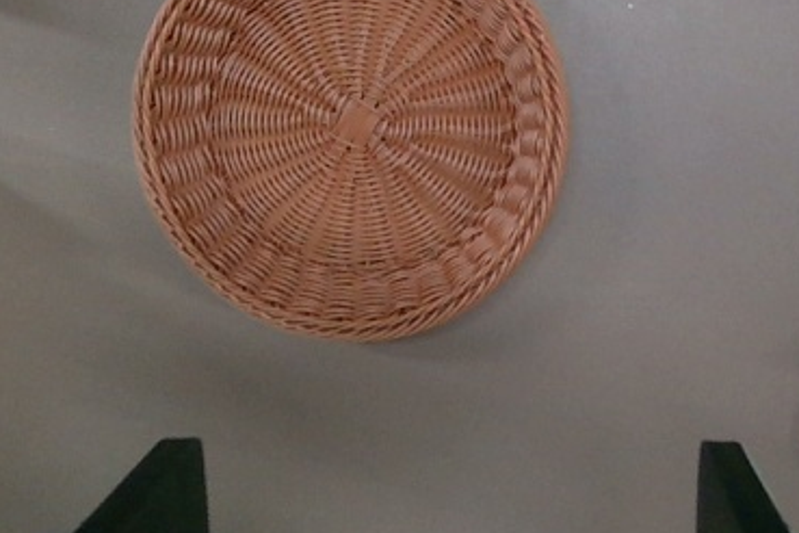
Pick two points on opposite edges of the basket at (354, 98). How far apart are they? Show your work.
Physical span ~ 28.9 cm
Edges: (135, 122), (568, 122)
Span in the image = 568 - 135 = 433 px
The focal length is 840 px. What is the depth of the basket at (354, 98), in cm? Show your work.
Depth = focal length * physical span / span in the image = 840 * 28.9 / 433 = 56.1 cm
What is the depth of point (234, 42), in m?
0.59
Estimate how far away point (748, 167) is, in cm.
61.8
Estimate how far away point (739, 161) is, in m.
0.62
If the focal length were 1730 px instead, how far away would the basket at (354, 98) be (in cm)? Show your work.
Depth = focal length * physical span / span in the image = 1730 * 28.9 / 433 = 115.5 cm
